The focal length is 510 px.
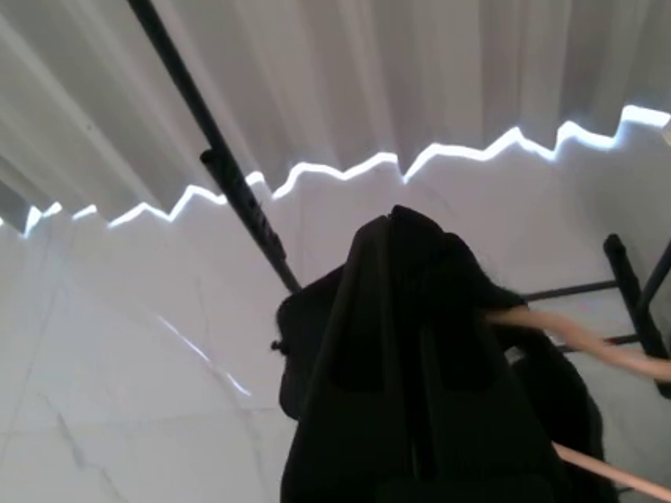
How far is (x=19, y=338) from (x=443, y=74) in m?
1.401

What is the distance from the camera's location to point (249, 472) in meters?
1.167

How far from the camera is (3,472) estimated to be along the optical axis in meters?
1.299

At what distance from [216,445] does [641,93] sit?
1.448 metres

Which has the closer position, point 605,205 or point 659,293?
point 659,293

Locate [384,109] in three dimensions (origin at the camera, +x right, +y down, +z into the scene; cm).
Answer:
(13.3, -38.5, 137.5)

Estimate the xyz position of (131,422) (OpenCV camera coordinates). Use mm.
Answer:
(-512, 429, 1293)

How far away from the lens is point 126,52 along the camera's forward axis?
46.98 inches

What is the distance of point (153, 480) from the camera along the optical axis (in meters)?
1.209

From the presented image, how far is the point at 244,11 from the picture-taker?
1.126m

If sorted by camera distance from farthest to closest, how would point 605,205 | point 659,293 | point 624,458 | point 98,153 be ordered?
point 98,153, point 605,205, point 659,293, point 624,458

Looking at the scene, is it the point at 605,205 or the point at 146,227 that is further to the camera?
the point at 146,227

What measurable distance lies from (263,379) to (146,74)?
0.803 m

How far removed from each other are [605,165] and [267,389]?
107.1cm

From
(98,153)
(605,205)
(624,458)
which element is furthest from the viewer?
(98,153)

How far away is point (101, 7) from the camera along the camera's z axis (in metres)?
1.089

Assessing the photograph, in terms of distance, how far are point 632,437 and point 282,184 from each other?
1114 millimetres

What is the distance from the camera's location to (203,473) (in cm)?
119.0

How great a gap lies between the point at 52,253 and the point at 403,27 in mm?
1262

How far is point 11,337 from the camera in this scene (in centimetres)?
149.9

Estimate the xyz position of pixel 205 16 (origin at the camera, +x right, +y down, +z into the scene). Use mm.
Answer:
(-288, -521, 1123)

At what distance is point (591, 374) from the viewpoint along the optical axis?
1.099 meters

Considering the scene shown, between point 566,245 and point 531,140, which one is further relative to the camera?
point 531,140
